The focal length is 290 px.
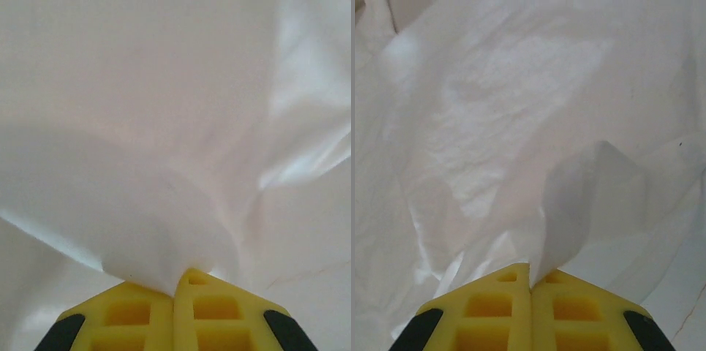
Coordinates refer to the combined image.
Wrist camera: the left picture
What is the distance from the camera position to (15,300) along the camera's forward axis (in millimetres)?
184

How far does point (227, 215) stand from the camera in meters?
0.230

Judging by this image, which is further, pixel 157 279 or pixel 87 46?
pixel 87 46

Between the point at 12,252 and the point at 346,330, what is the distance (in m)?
0.286

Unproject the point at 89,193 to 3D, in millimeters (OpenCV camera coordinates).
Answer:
(-59, 12, 197)

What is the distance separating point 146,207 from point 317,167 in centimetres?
15.9

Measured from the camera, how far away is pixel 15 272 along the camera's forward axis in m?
0.185

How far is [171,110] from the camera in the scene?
0.220 metres

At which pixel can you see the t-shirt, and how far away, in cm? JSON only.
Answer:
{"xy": [155, 146], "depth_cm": 21.7}

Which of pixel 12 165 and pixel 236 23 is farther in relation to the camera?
pixel 236 23

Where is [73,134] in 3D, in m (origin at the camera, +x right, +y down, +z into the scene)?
(-0.072, -0.029, 0.201)

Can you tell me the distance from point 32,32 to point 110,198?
12.7 centimetres

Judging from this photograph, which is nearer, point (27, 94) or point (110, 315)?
point (110, 315)

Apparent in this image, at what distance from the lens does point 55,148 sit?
19.7 cm

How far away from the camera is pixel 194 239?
0.721ft

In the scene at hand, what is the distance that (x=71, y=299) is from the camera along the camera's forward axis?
194 mm

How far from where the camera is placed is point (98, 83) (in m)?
0.206

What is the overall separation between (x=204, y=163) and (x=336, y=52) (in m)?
0.173
